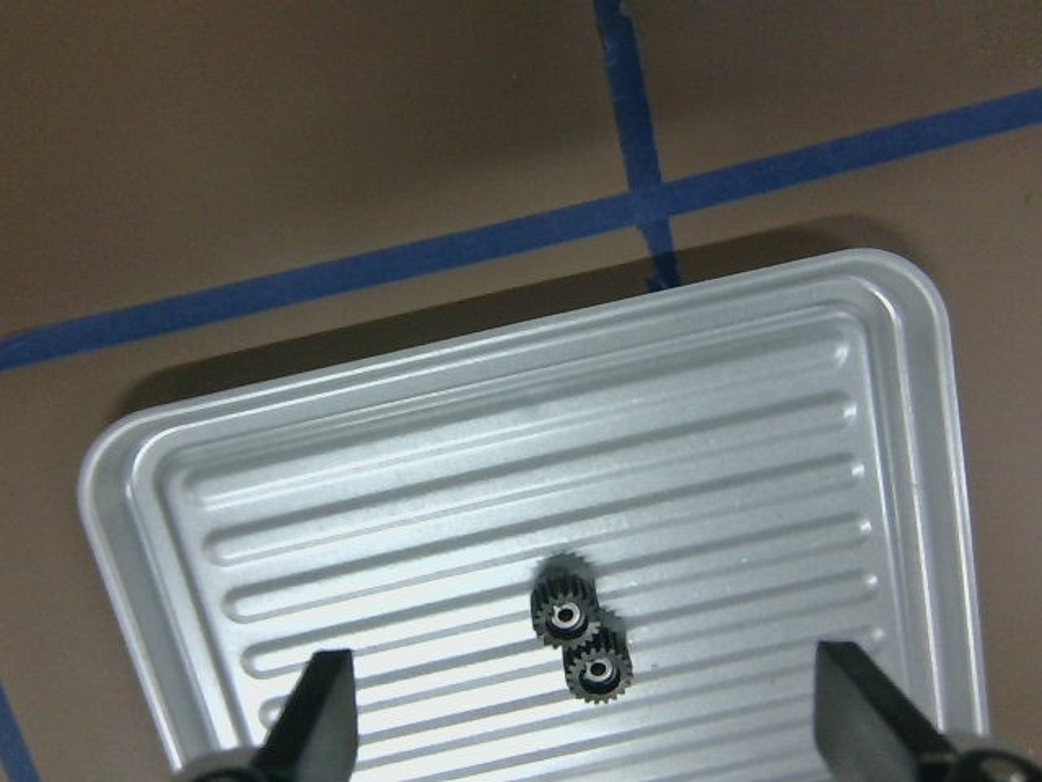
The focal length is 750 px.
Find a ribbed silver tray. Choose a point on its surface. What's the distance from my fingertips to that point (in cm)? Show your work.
Where the fingertips would meet: pixel (581, 669), depth: about 16.0 cm
Ribbed silver tray: pixel (490, 442), depth: about 23.3 cm
Ahead = object depth - fingertip depth = 23.3 - 16.0 = 7.3 cm
Right of the fingertips: about -2.3 cm
Down from the fingertips: about -4.3 cm
Total distance = sqrt(ahead^2 + right^2 + down^2) = sqrt(7.3^2 + (-2.3)^2 + (-4.3)^2) = 8.8 cm
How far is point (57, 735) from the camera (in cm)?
24.6
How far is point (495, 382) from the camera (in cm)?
22.9
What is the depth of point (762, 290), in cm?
22.6
